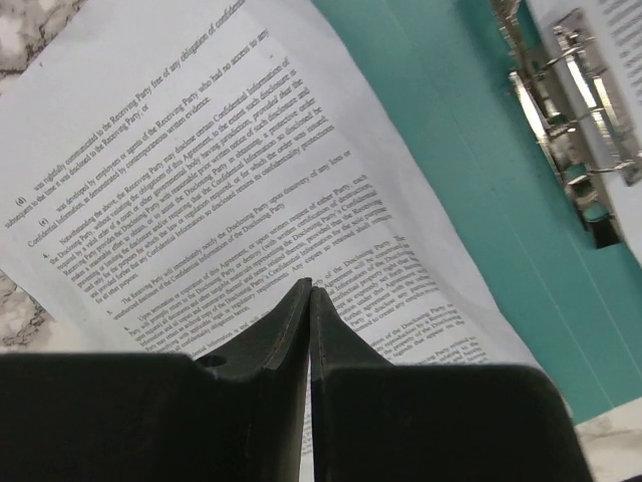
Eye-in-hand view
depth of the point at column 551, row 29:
14.4cm
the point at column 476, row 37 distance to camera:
15.3cm
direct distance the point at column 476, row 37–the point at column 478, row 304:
12.3cm
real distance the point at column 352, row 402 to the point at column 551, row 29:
16.5cm
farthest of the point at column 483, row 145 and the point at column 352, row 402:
the point at column 483, row 145
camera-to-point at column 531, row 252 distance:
18.7cm
